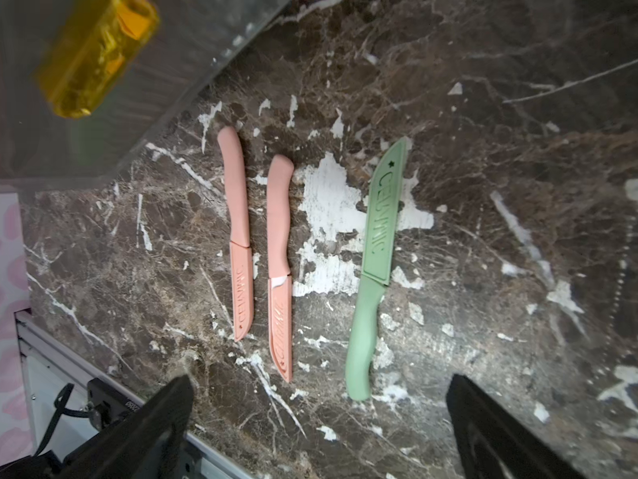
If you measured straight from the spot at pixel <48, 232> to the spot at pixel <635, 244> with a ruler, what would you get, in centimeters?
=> Approximately 57.3 centimeters.
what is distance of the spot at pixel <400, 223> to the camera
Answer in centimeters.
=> Approximately 17.5 centimeters.
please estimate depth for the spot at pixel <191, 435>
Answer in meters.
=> Approximately 0.301 meters.
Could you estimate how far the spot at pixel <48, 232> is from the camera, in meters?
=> Approximately 0.363 meters.
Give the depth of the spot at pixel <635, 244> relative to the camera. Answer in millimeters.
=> Approximately 132 millimeters.
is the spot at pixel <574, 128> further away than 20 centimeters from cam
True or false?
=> False.
